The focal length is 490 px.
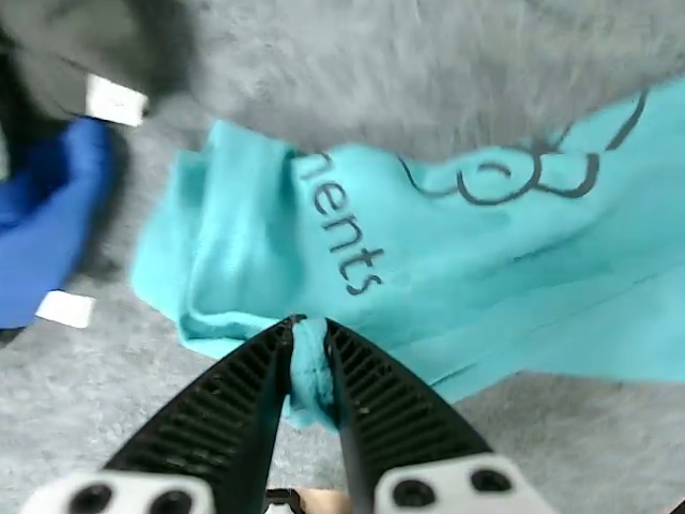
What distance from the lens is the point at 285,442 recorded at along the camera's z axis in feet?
0.794

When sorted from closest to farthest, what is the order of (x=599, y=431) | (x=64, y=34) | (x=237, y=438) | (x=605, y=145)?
(x=237, y=438)
(x=64, y=34)
(x=605, y=145)
(x=599, y=431)

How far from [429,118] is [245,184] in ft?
0.248

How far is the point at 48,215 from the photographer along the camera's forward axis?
0.182 m

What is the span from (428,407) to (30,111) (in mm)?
176

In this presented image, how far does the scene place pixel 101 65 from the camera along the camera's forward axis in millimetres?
155

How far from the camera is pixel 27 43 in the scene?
0.153 m

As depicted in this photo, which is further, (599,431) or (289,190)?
(599,431)

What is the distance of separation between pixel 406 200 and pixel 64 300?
14.1 cm

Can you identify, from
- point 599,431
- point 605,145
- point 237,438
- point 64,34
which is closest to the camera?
point 237,438

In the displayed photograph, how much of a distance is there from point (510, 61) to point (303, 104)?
79 millimetres

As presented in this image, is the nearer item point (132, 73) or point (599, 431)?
point (132, 73)

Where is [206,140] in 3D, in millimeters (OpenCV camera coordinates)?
(-50, -43, 195)

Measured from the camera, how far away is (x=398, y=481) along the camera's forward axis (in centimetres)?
7.4

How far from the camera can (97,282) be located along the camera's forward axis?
217mm

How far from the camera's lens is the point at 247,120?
19.2 centimetres

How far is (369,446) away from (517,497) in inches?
0.96

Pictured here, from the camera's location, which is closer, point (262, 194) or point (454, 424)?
point (454, 424)

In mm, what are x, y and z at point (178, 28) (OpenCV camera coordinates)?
(-56, -82, 181)

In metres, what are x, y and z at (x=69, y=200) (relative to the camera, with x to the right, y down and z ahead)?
(-0.097, -0.018, 0.182)

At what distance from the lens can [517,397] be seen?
0.762 feet

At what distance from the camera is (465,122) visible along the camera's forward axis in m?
0.189

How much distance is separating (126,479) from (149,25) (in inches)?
5.51
